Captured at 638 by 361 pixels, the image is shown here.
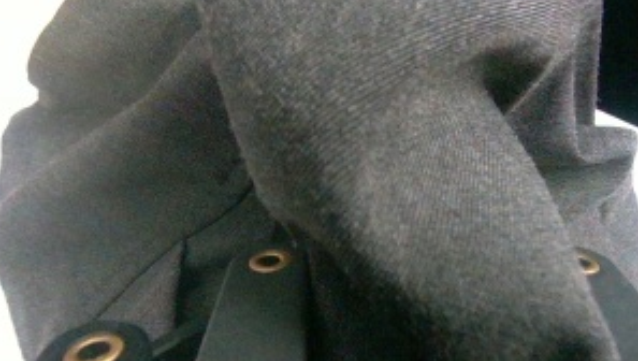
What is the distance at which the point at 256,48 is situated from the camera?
62 millimetres

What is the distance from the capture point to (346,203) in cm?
6.2

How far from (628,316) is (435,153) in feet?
0.126

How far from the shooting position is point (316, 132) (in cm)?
6.2

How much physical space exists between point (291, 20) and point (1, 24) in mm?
347

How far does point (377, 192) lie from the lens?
0.062 metres

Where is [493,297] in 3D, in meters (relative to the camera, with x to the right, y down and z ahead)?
(0.022, 0.015, 0.057)

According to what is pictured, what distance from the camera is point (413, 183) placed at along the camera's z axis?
0.062m

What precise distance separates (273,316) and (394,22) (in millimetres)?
45

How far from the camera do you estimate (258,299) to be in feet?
0.245

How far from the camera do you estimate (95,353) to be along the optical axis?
0.068 meters

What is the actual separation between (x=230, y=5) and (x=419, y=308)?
46mm

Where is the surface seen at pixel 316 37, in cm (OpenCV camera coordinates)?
(0.0, -1.9, 6.1)

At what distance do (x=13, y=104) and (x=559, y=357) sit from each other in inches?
11.46

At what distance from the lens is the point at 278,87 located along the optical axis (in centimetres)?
6.2

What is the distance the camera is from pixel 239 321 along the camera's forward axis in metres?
0.071

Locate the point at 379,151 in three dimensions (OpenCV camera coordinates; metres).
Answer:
(0.008, -0.004, 0.062)

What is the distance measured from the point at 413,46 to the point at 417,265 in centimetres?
2.9
